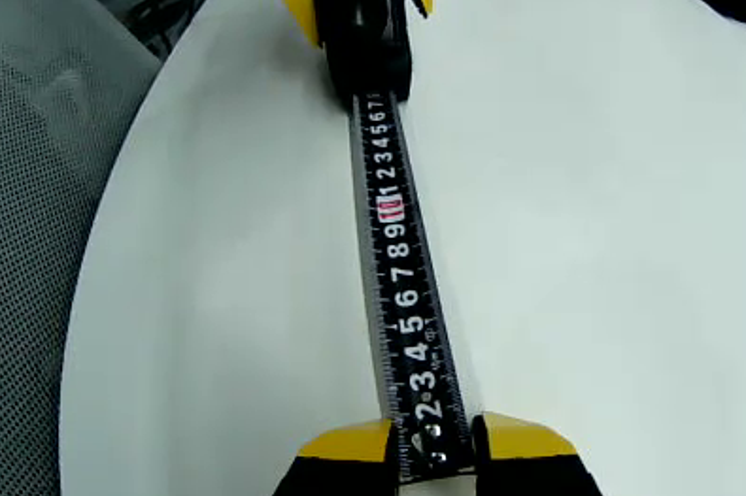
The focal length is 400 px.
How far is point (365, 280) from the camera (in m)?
0.157
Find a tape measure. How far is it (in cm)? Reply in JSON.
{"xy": [423, 406], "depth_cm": 12.0}
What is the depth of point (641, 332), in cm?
13.7
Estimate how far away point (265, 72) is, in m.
0.248
